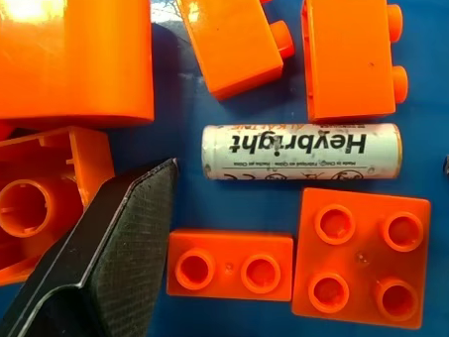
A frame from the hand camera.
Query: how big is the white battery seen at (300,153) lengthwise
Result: Roughly 4.9 centimetres.
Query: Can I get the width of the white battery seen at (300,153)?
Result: Roughly 1.4 centimetres.
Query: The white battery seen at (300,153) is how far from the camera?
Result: Roughly 9.6 centimetres.
